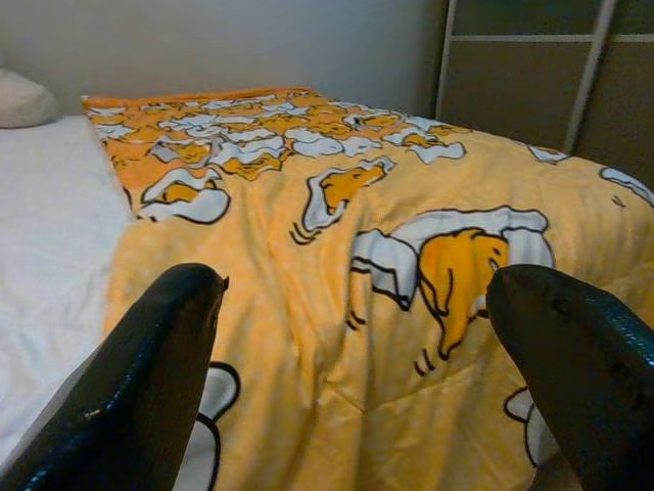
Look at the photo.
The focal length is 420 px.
Input: The point at column 245, row 410 or the point at column 378, row 126: which one is nearer the camera?
Output: point at column 245, row 410
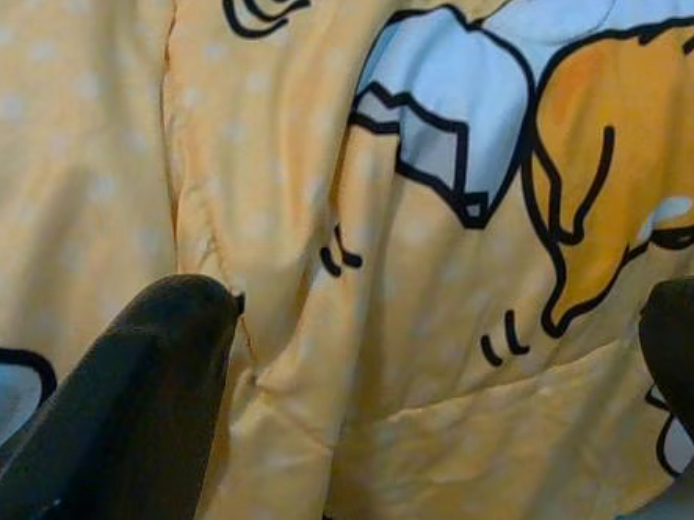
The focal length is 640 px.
Input: The point at column 516, row 246 or the point at column 226, row 312: which one is nearer the camera?
Output: point at column 226, row 312
